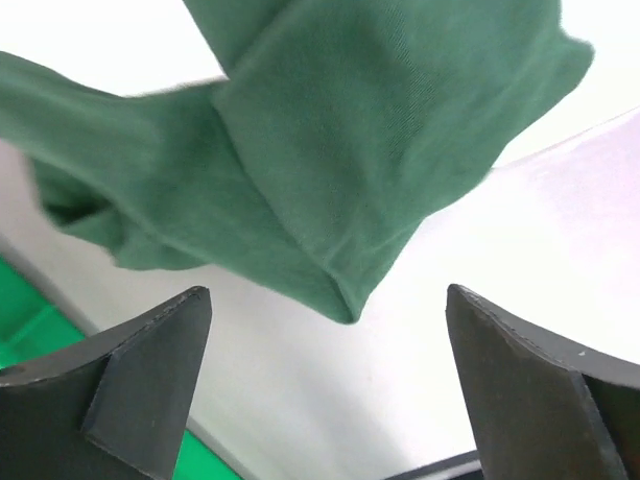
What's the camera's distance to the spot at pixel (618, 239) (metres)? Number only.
0.21
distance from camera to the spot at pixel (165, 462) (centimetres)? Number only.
11
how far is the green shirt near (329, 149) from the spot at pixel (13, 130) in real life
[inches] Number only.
5
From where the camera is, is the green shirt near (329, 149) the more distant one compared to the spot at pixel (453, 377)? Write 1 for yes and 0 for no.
0
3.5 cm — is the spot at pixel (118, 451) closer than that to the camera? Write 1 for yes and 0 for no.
0
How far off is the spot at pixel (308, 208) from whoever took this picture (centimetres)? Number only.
15
